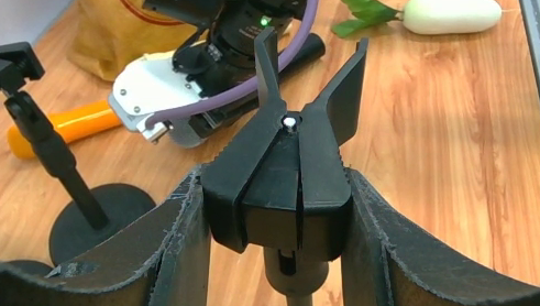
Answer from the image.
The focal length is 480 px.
Input: How far away from the viewer does the point at (370,207) sit?
Options: 6 cm | 11 cm | 42 cm | 22 cm
Output: 11 cm
Input: How far is the point at (9,143) beyond the point at (134,100) as seen from the camera?
Options: 31 cm | 14 cm
Output: 14 cm
Input: distance from camera to the point at (517,3)?
Options: 67 cm | 115 cm
Output: 67 cm
Input: What's the range from the camera to the point at (97,265)?
Options: 8 cm | 5 cm
Output: 8 cm
Input: Let me know the depth of the point at (132,18).
Options: 29 cm | 81 cm | 41 cm | 58 cm
Output: 58 cm
Input: What depth would a depth sensor at the camera report for the point at (14,175)?
Options: 30 cm | 55 cm
Output: 55 cm
